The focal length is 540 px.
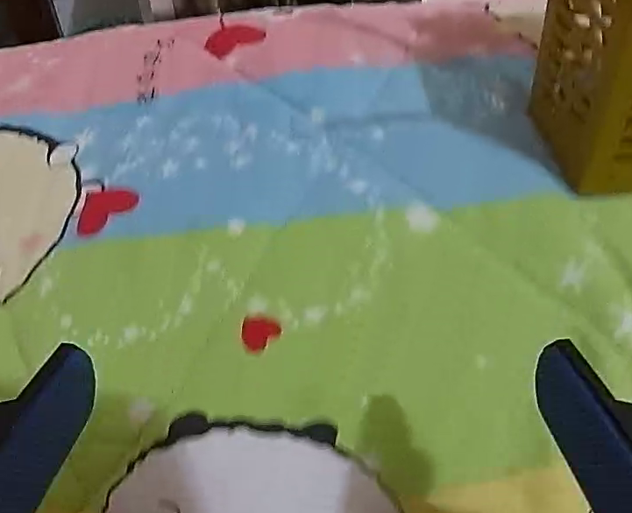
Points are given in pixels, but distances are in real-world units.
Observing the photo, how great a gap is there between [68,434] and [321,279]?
0.12m

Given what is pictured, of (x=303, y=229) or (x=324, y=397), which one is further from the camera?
(x=303, y=229)

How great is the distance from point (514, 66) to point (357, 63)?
0.10 metres

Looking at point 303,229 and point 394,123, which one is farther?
point 394,123

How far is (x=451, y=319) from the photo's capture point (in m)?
0.19

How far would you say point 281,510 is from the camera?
0.488ft

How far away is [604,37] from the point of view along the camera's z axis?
0.608ft

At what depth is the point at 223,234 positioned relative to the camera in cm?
22.1

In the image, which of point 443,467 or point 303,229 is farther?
point 303,229

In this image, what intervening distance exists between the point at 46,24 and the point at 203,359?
145.5 cm

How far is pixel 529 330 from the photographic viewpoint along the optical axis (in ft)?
0.61

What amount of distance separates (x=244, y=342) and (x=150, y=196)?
0.301 ft

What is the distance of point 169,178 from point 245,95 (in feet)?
0.24

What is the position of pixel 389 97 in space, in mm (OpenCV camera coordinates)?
(40, -84, 279)

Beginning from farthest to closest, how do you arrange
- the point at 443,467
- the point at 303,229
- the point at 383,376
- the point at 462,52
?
the point at 462,52 > the point at 303,229 > the point at 383,376 > the point at 443,467

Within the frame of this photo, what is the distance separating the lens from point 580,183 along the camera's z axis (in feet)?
0.74

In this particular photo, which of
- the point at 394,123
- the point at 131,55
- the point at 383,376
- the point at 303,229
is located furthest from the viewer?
the point at 131,55

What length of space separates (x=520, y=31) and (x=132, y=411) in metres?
0.32

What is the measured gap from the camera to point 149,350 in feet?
0.61

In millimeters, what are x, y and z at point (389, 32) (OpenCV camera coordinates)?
(48, -143, 325)

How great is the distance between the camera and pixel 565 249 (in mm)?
208

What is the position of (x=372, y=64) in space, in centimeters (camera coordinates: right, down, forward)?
(3.4, -11.2, 30.1)

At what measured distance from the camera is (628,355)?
0.17 metres
